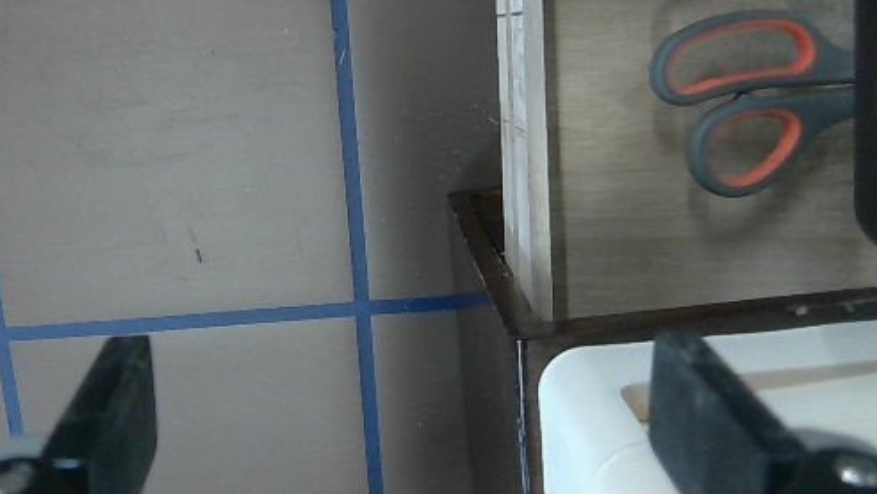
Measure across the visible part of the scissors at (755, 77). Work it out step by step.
Actual size ≈ 7.4 cm
Edge pixels: (727, 15), (794, 161)
Size in the image = √((794 − 727)² + (161 − 15)²) = 161 px
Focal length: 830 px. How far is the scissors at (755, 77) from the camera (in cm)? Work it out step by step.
Depth = focal length × actual size ÷ size in the image = 830 × 7.4 ÷ 161 = 38.1 cm
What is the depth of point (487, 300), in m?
0.367
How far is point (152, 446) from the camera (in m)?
0.144
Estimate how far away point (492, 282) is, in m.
0.367
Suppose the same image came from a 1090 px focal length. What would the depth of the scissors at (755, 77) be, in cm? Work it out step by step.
Depth = focal length × actual size ÷ size in the image = 1090 × 7.4 ÷ 161 = 50.1 cm
